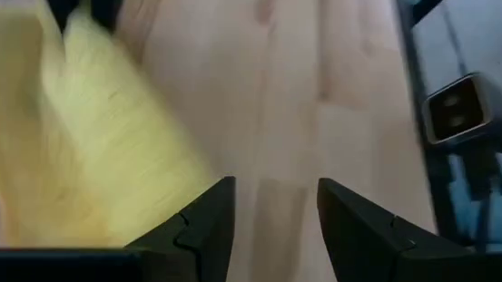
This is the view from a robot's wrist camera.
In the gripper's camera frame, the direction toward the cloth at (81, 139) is up.
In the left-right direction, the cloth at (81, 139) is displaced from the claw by 9.1 cm to the left.
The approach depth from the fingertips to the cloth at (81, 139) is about 3.0 cm.
